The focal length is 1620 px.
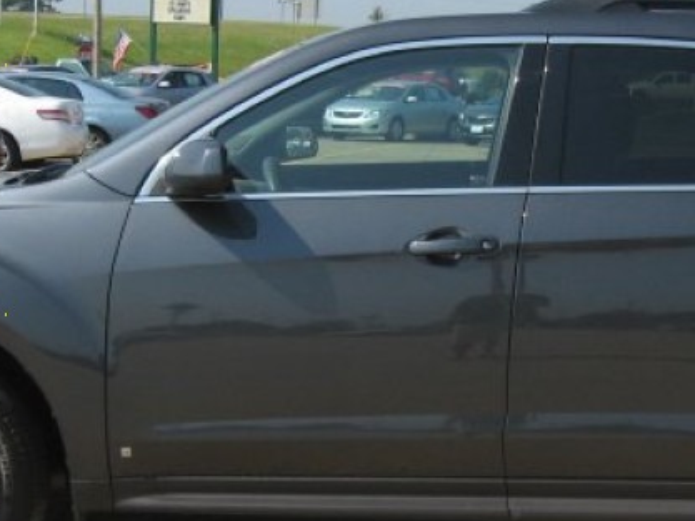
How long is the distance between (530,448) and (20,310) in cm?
154

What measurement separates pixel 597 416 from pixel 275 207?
1.13 meters

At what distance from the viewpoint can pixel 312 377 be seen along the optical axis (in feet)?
15.6

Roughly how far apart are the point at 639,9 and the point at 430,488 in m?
1.63

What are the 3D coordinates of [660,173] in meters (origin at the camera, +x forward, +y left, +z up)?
(4.76, -0.93, 0.26)

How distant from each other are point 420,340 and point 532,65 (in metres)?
0.90

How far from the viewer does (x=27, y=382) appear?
5029mm

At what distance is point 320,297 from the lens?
4.74 metres

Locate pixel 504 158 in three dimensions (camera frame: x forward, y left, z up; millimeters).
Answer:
(4802, -464, 301)

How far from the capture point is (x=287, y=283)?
476cm

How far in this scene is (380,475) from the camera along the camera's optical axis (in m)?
4.78

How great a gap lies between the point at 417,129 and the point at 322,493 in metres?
1.15

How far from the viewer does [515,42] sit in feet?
16.1

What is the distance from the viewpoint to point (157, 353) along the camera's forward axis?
4.80 m

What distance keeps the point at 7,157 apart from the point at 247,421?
1938 cm

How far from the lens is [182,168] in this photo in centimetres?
476

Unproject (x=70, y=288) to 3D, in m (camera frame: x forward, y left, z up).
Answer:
(4.85, 0.80, -0.09)

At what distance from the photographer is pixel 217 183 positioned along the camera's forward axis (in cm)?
475
